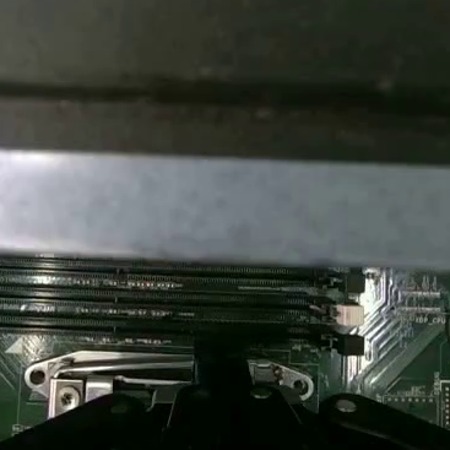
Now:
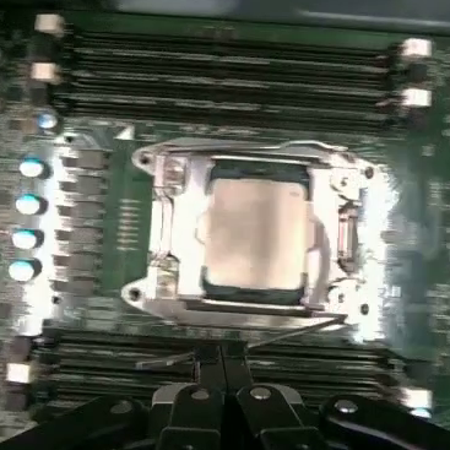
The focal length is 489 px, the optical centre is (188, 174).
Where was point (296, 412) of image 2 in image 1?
on the gripper
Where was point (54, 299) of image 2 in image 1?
out of view
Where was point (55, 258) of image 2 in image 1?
out of view
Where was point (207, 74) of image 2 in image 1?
[109, 274]
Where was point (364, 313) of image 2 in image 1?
out of view
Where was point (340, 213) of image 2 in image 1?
hidden
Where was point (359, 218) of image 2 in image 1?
hidden
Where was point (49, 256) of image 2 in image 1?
out of view
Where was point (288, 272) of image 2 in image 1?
out of view
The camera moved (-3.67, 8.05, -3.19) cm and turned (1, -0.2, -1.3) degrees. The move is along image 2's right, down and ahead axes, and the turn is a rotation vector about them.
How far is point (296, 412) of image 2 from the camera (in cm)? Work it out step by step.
In image 1: it moves with the camera, so can't triangulate
Estimated depth ≈ 10.8 cm
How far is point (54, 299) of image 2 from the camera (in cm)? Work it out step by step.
In image 1: out of view, so can't triangulate
Estimated depth ≈ 19.7 cm
